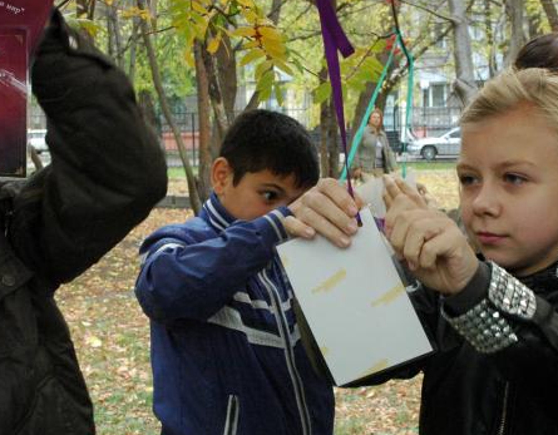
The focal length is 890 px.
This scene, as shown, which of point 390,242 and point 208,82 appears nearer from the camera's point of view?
point 390,242

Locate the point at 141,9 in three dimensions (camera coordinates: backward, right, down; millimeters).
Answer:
(-5050, -786, -1186)

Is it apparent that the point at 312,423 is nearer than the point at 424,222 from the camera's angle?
No

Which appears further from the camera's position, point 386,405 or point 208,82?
point 208,82

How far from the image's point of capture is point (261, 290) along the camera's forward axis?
208 cm

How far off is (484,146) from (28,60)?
78 cm

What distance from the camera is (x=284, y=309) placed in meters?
2.08

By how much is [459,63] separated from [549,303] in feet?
12.9

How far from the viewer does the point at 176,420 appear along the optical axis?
2034 mm

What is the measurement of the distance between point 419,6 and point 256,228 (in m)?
5.05

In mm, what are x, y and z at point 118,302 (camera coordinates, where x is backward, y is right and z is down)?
(-8397, -1524, 810)

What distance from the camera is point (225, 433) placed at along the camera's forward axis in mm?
1976

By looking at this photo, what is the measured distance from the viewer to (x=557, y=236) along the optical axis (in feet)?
5.10

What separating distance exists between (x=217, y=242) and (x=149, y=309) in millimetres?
242

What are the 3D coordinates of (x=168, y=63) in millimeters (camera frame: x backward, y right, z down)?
(-19704, -2450, -3422)

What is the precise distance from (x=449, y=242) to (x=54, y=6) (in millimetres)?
694

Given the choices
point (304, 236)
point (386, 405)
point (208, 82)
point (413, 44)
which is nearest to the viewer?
point (304, 236)

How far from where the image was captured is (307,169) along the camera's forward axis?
7.59 ft

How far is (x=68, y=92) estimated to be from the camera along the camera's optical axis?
139 cm

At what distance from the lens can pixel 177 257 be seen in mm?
1943

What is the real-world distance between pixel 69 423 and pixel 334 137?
7273mm

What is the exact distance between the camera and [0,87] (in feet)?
3.99

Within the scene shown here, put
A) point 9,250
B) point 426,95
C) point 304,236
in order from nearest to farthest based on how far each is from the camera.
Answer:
point 304,236
point 9,250
point 426,95
